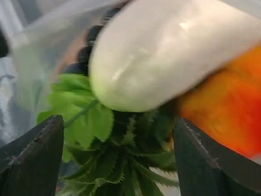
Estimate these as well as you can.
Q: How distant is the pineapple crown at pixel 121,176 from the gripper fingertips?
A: Estimated at 0.04 m.
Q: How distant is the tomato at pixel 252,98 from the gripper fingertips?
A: Estimated at 0.07 m.
